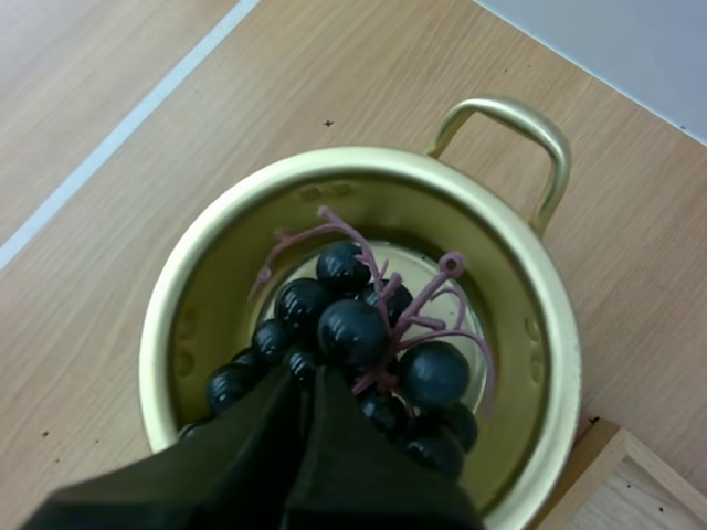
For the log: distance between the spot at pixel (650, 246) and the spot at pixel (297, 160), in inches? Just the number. 7.2
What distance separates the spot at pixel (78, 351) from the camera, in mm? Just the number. 248
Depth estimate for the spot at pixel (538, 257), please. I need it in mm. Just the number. 152
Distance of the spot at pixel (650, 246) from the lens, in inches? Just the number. 8.6
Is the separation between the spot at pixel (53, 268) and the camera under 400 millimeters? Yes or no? yes
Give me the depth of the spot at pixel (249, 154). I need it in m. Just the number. 0.261
